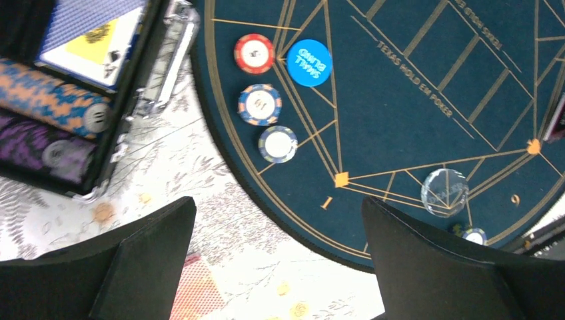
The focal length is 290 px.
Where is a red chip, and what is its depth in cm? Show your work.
Location: (254, 53)
Edges: (234, 54), (274, 54)
Size in the image = 274 - 234 = 40 px
Real size ~ 4.1 cm
Depth = focal length * real size / size in the image = 290 * 4.1 / 40 = 29.7 cm
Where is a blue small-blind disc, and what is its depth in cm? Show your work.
Location: (308, 58)
Edges: (309, 39), (309, 86)
Size in the image = 86 - 39 = 47 px
Real size ~ 5.0 cm
Depth = focal length * real size / size in the image = 290 * 5.0 / 47 = 30.9 cm
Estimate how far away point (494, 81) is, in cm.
36.9
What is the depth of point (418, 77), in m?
0.347
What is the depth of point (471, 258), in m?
0.069
